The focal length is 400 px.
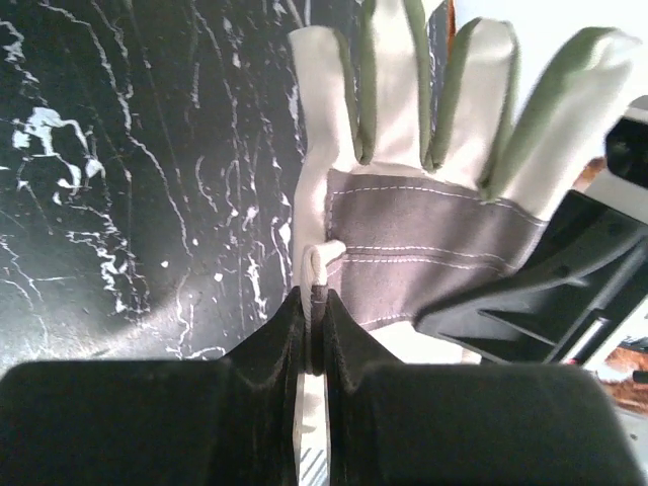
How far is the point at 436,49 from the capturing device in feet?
1.836

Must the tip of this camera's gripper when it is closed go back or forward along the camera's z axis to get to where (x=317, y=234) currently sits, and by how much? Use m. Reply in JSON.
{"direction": "forward", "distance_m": 0.021}

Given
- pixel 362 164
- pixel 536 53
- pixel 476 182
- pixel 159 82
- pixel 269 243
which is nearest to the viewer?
pixel 362 164

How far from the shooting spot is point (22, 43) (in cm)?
17.4

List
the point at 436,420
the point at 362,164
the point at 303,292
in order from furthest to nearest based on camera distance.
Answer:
the point at 362,164
the point at 303,292
the point at 436,420

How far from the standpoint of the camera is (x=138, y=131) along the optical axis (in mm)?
224

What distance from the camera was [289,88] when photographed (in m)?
0.322

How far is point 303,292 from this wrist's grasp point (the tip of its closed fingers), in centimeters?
1.2

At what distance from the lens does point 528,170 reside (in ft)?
0.585

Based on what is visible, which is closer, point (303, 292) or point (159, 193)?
point (303, 292)

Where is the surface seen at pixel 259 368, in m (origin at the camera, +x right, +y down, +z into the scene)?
(-0.011, 0.023, 0.075)

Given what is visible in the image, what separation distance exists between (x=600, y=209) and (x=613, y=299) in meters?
0.049

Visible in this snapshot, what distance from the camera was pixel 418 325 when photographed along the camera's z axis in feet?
0.704

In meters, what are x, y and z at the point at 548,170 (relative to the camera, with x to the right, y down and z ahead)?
(0.102, -0.033, 0.172)

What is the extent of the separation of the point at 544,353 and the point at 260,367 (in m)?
0.205

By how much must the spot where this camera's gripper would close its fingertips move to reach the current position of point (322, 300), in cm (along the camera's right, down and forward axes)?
(0.3, -0.1, -1.9)

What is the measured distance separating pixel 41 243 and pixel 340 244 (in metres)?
0.148

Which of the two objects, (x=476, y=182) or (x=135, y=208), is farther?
(x=135, y=208)

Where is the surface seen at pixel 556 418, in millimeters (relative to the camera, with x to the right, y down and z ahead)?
(19, 14, 31)

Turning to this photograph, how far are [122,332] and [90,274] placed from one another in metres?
0.043

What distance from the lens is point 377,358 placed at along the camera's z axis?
0.082 meters

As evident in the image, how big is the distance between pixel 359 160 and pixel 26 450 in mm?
160

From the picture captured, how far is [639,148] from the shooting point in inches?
8.29

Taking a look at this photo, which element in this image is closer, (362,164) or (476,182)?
(362,164)

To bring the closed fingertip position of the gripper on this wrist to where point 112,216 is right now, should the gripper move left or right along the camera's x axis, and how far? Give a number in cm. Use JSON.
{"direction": "left", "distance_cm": 11.3}

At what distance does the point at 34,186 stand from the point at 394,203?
0.171m

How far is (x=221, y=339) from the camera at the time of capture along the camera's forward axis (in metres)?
0.310
